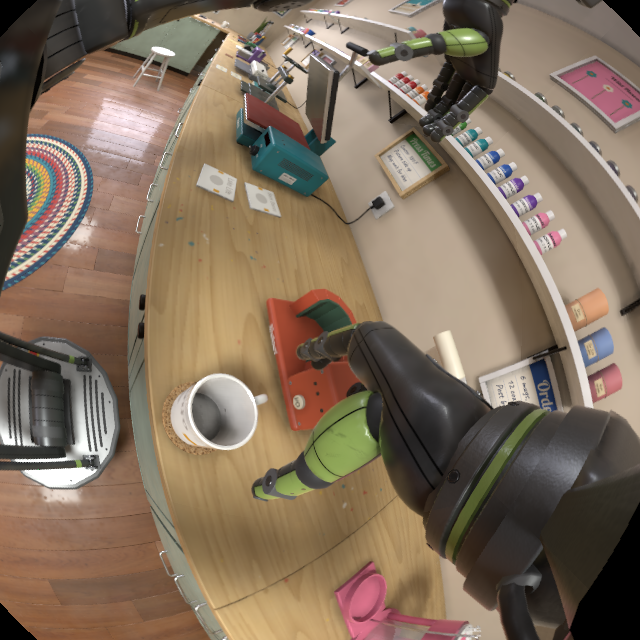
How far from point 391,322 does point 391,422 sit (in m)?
0.735

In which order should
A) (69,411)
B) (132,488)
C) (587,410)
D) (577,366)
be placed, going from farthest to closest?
(132,488)
(69,411)
(577,366)
(587,410)

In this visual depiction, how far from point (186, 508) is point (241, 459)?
0.361 feet

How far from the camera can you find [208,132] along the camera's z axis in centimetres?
55.3

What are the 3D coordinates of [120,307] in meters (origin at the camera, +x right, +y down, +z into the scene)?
(-0.954, -0.060, 0.973)

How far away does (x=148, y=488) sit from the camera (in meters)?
0.577

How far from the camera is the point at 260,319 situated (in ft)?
1.486

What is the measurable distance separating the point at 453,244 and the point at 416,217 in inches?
6.33

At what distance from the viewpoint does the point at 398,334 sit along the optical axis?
0.123 meters

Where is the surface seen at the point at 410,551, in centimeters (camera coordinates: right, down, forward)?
(24.0, 61.3, 45.5)

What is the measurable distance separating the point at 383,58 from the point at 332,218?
0.736 m

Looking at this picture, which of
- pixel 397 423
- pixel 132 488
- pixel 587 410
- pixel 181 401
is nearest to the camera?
pixel 587 410

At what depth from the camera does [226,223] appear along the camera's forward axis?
0.481 metres

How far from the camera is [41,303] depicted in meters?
0.657

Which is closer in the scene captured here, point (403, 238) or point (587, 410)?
point (587, 410)

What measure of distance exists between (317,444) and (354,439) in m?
0.018

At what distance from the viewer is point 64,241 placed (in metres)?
0.795

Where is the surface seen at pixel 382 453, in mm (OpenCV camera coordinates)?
(22, 48, 82)

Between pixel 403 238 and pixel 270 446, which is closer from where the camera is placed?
pixel 270 446

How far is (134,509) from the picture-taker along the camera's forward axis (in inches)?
25.75

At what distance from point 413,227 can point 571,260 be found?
49.7 cm

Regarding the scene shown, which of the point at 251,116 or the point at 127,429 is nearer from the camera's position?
the point at 251,116

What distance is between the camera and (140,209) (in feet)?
3.950
